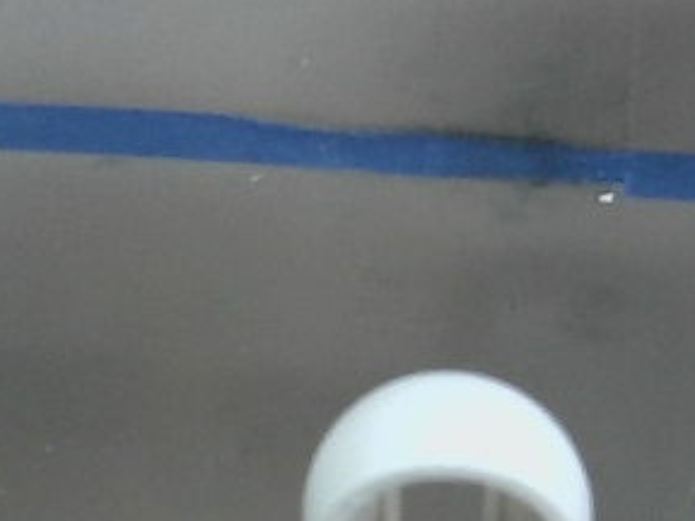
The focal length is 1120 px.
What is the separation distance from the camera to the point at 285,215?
0.803 ft

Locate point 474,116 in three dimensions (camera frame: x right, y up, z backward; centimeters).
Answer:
(2.6, 3.0, -23.7)

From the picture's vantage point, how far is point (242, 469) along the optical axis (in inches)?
10.23

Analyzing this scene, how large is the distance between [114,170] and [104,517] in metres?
0.085

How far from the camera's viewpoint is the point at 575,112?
23.5cm

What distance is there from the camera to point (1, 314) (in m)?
0.256

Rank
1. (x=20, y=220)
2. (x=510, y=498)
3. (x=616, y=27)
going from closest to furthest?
1. (x=510, y=498)
2. (x=616, y=27)
3. (x=20, y=220)

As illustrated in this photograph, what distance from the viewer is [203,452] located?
0.260 metres

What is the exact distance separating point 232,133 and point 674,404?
0.114 meters

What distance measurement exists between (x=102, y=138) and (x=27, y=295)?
1.60 inches

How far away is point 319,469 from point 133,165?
130 mm

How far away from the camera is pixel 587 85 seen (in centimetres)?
23.3

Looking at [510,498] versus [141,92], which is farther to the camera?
[141,92]

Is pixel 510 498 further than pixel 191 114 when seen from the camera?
No

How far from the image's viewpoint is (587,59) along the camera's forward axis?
9.12 inches

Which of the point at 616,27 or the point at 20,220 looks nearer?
the point at 616,27

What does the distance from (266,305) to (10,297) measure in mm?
59

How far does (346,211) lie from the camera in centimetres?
24.3

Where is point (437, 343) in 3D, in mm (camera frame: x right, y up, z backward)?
(20, -19, -249)

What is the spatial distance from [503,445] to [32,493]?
17.3cm

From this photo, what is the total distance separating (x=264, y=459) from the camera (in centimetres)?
25.9

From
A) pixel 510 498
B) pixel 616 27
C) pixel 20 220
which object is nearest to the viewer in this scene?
pixel 510 498

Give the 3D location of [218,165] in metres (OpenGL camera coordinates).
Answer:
(-0.028, 0.020, -0.244)
